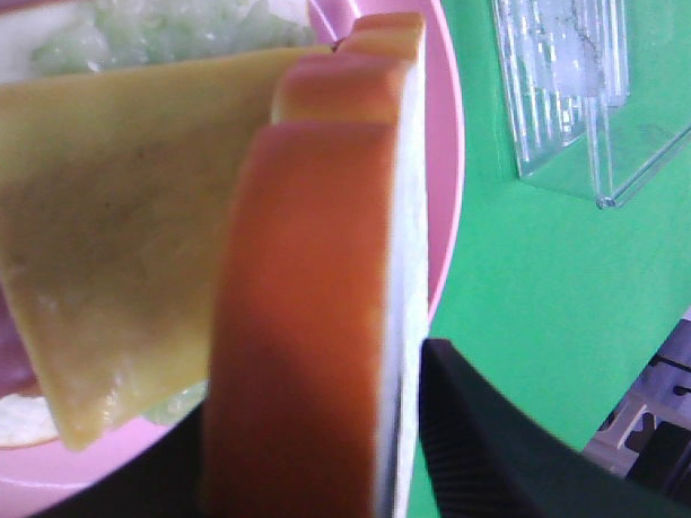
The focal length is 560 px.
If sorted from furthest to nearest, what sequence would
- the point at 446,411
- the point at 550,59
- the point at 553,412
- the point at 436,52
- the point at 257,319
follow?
the point at 553,412 → the point at 550,59 → the point at 436,52 → the point at 446,411 → the point at 257,319

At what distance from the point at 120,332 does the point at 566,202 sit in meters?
0.27

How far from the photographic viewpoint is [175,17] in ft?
0.43

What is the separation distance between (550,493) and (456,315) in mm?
210

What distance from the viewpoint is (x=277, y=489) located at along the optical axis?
0.06 metres

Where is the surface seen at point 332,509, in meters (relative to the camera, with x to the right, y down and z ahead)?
(-0.001, 0.028, 0.065)

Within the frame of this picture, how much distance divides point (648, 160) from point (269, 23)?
0.21 meters

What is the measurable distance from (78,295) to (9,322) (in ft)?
0.04

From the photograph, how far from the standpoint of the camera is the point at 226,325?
63mm

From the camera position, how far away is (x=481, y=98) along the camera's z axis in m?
0.25

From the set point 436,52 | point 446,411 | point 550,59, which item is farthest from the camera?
point 550,59

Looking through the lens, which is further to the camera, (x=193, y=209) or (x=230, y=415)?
(x=193, y=209)

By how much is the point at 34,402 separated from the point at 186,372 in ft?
0.11

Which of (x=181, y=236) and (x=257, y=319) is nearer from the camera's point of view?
(x=257, y=319)

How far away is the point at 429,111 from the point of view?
20.5cm

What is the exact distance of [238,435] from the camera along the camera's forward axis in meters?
0.06

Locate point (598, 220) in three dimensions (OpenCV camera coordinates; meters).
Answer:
(0.160, -0.024, 0.352)

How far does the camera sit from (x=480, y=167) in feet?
0.86

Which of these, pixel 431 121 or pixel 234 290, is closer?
pixel 234 290

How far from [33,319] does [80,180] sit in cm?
3.1

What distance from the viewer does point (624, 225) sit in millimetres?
378

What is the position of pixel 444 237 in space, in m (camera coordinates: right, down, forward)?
(0.039, -0.008, 0.218)

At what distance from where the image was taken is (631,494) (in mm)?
67
